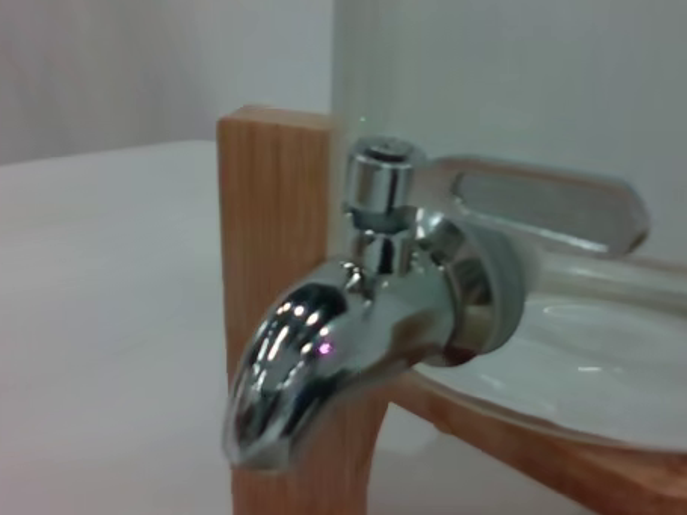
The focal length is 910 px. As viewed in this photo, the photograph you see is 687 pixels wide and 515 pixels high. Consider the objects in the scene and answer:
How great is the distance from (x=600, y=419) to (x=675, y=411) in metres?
0.02

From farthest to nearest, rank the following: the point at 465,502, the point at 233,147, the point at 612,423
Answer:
1. the point at 465,502
2. the point at 233,147
3. the point at 612,423

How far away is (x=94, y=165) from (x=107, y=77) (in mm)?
205

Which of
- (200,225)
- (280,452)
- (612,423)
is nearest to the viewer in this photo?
(280,452)

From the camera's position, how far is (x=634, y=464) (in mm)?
182

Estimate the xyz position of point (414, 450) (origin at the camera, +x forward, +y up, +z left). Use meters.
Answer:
(0.359, -0.077, -0.028)

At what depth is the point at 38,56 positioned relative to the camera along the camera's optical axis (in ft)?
3.10

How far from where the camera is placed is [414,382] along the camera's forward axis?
0.682ft

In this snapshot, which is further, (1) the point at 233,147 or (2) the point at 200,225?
(2) the point at 200,225

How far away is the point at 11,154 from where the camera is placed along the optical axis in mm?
1071

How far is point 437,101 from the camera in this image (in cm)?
18.4

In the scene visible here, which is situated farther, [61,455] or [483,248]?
[61,455]

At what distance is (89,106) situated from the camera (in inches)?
34.55

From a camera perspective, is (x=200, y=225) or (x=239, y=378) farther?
(x=200, y=225)

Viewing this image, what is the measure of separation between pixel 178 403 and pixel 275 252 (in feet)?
0.48

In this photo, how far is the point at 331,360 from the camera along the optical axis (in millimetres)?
161

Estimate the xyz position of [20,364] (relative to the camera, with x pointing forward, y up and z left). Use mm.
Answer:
(408, -47, 140)

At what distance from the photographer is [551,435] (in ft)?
0.63

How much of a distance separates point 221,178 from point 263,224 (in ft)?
0.06

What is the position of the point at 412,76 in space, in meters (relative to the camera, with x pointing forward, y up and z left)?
(0.185, 0.037, -0.014)

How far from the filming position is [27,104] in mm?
995

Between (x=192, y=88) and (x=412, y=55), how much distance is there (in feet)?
1.84
